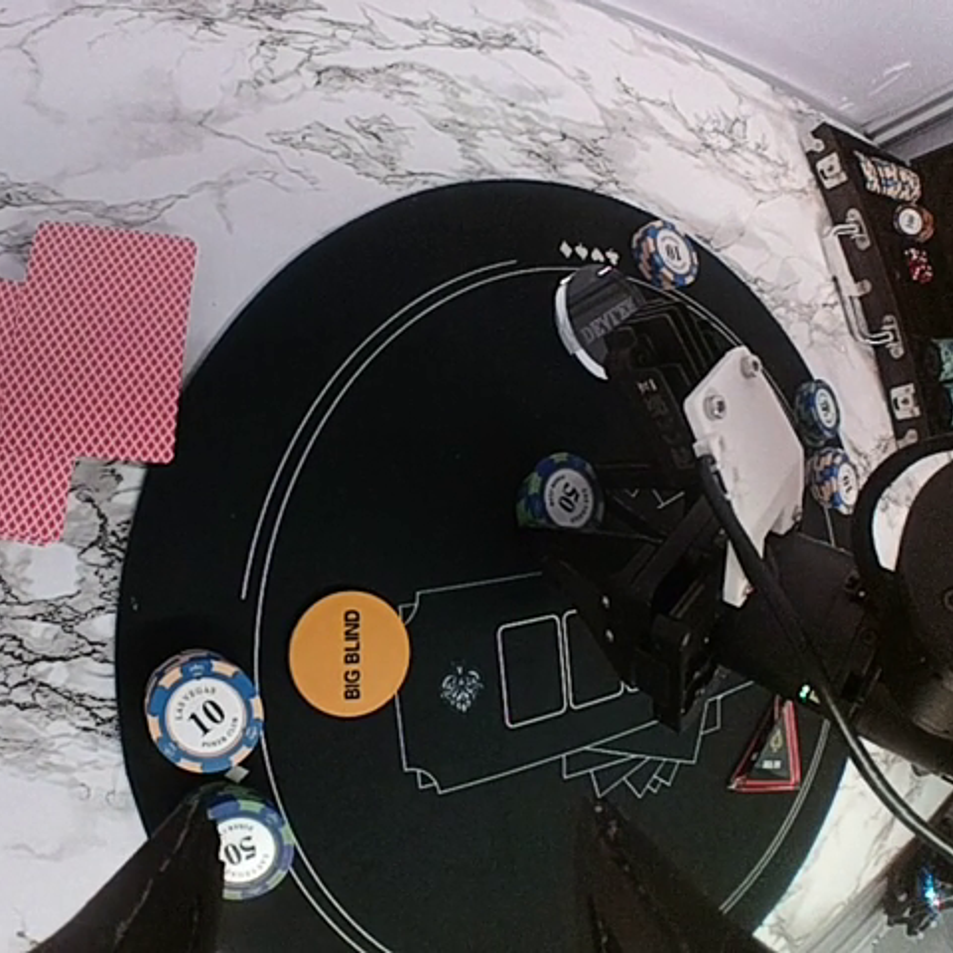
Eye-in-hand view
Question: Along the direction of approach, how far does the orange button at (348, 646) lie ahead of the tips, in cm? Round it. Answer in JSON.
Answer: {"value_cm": 14}

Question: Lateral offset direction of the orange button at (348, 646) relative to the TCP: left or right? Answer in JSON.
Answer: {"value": "left"}

